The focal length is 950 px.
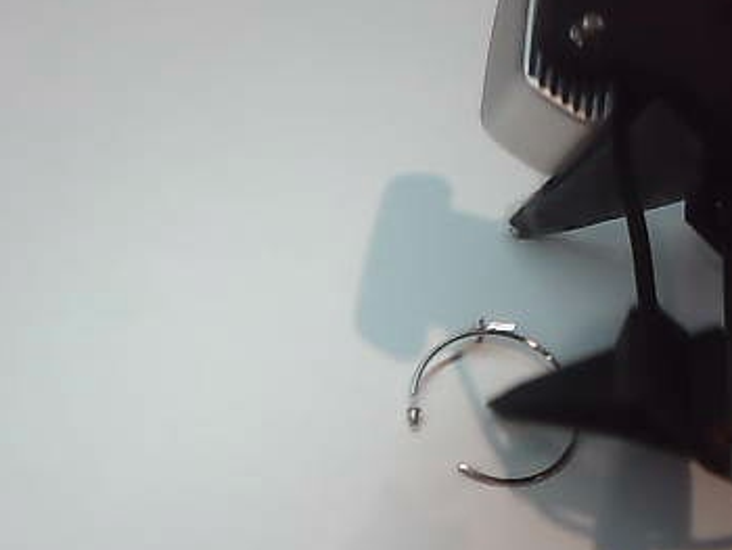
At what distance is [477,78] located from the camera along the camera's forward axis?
0.401 metres

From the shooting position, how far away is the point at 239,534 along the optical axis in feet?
0.890

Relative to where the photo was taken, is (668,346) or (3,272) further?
(3,272)

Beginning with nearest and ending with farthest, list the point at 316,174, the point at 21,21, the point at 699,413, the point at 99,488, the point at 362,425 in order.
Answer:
1. the point at 699,413
2. the point at 99,488
3. the point at 362,425
4. the point at 316,174
5. the point at 21,21

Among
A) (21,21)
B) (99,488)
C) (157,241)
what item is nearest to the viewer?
(99,488)

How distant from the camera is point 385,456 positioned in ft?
0.959

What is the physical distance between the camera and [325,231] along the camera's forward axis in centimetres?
34.3

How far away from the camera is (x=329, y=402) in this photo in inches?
11.86

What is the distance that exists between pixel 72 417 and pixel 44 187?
0.309 feet

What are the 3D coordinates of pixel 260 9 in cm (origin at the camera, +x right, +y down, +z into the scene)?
(-4.5, -11.2, 41.0)

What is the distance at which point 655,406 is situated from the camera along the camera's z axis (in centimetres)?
24.4

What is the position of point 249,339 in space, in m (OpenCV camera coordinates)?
(-0.038, 0.021, 0.312)

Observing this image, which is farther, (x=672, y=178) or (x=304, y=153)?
(x=304, y=153)

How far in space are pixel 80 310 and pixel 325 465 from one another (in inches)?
3.81

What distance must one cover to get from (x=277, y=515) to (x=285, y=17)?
0.224 m

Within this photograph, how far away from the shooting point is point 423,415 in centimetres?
30.3

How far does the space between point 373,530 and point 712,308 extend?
0.153m

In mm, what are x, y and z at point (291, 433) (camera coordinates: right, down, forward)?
(-23, 50, 293)

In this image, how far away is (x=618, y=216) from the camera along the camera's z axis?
33.6 cm

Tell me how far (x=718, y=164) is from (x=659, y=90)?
0.032 m

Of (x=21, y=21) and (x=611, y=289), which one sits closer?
(x=611, y=289)

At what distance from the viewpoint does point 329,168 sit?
0.361 m
